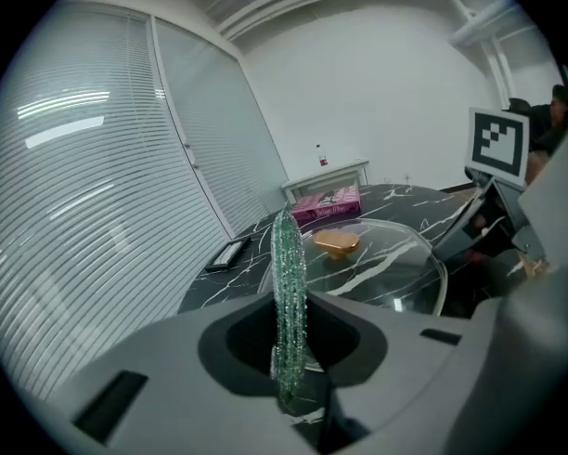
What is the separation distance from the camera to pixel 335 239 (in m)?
0.191

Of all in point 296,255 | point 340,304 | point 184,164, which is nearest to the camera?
point 340,304

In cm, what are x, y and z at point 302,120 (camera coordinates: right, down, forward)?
(19.0, -114.6, 126.3)

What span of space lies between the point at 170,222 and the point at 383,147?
202.1 cm

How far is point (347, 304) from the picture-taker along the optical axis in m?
0.077

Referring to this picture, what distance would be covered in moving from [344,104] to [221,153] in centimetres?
143.1

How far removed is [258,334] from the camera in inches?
3.03

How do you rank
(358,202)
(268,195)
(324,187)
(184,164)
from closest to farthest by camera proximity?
(358,202) → (184,164) → (268,195) → (324,187)

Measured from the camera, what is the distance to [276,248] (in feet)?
0.347

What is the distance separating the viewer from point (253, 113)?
1.085 m

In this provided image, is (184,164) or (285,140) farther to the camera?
(285,140)

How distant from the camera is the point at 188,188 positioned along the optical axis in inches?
19.76

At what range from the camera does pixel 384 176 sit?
147.1cm

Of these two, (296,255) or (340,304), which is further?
(296,255)

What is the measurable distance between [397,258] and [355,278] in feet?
0.262

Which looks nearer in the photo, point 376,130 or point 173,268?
point 173,268

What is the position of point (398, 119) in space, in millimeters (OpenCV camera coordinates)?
(1322, -1251, 1079)

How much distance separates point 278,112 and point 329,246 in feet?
5.415

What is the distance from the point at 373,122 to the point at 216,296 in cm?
198.5

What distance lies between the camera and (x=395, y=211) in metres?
0.295

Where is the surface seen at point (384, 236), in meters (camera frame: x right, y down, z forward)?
(0.201, 0.018, 0.243)

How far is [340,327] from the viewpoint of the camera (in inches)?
2.56

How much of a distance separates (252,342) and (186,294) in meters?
0.398
